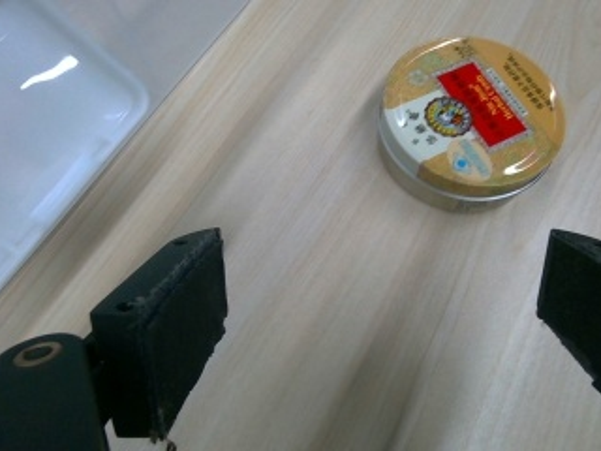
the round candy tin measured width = 2.7 inches.
